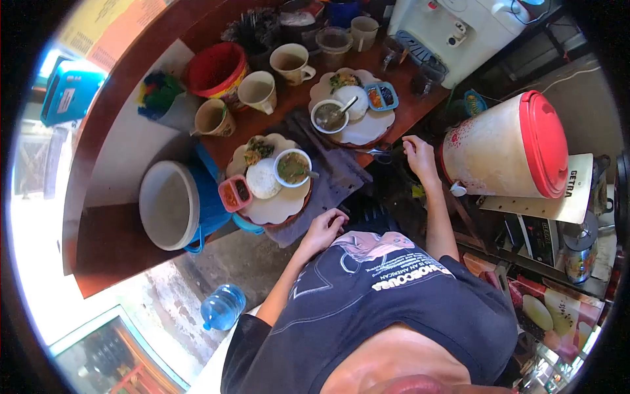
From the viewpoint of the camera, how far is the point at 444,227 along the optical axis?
0.37 m

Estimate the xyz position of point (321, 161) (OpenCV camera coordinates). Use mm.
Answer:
(0, -105, 531)

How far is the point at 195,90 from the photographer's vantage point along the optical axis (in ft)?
1.19

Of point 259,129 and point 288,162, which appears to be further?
point 259,129

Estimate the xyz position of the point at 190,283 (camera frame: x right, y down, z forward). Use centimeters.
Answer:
(-111.4, 70.3, 136.2)

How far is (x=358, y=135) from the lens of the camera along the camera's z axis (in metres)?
0.51

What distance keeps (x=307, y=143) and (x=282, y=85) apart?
8.41 inches

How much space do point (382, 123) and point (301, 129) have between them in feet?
0.72

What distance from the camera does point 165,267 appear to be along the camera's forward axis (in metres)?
1.20

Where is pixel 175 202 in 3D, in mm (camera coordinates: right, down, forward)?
(-539, 4, 610)

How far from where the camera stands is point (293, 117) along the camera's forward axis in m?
0.53

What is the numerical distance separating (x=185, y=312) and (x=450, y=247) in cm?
171.5

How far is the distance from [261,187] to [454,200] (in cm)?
66.9

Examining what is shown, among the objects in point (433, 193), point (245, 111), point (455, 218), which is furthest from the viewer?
point (455, 218)

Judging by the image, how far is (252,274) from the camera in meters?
1.41

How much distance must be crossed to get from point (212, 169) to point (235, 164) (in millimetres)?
114

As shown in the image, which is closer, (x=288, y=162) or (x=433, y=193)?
(x=433, y=193)

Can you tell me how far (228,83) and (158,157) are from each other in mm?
446

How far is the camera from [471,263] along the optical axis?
755mm

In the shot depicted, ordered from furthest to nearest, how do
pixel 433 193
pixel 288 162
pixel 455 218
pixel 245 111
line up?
1. pixel 455 218
2. pixel 245 111
3. pixel 288 162
4. pixel 433 193

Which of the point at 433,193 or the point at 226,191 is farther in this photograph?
the point at 226,191

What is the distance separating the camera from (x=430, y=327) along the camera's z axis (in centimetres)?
15.0

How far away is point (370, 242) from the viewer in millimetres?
409
